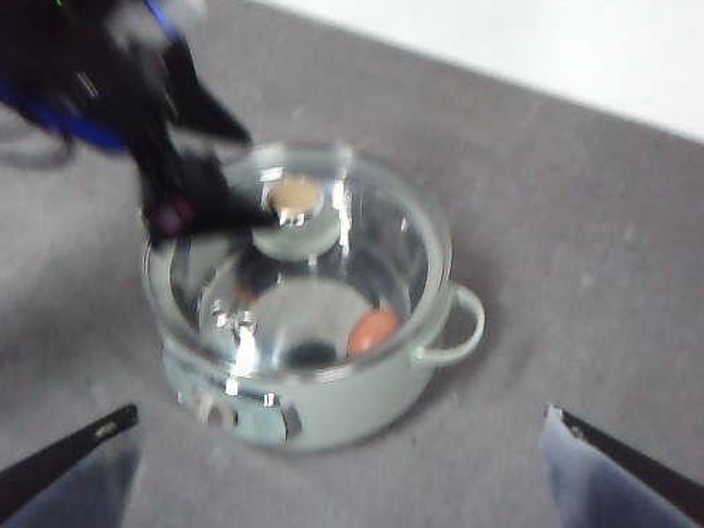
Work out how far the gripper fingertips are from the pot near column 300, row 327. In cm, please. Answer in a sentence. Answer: Measured from the fingertips, the pot is 44.7 cm away.
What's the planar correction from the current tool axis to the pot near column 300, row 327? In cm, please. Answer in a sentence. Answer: Aligning the claw with the pot near column 300, row 327 in the gripper frame takes 3.9 cm left and 16.2 cm down.
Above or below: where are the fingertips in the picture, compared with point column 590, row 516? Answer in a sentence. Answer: In the picture, the fingertips are above point column 590, row 516.
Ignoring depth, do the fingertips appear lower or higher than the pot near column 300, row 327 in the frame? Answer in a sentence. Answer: The fingertips are lower in the frame.
